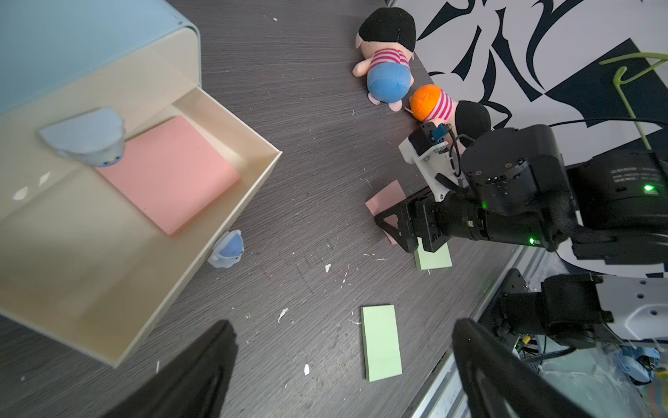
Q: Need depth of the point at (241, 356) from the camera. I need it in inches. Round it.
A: Somewhere near 9 inches.
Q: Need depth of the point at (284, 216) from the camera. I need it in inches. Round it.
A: Somewhere near 12 inches.
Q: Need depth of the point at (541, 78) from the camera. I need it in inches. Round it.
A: Somewhere near 22 inches.
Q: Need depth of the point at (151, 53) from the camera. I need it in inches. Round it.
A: Somewhere near 5 inches.
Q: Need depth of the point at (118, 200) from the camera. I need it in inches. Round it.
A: Somewhere near 7 inches.
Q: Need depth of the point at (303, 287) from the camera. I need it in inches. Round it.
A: Somewhere near 11 inches.
